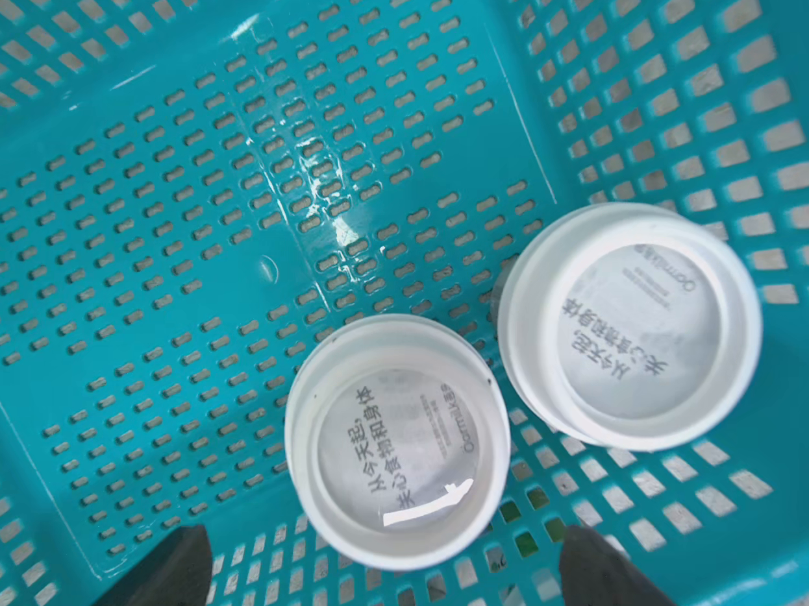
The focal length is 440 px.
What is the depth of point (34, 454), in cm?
20.4
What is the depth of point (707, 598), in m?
0.108
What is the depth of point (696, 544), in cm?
11.9
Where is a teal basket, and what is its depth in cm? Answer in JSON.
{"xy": [168, 126], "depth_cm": 18.9}
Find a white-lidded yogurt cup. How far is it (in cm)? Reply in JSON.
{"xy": [398, 421], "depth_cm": 13.2}
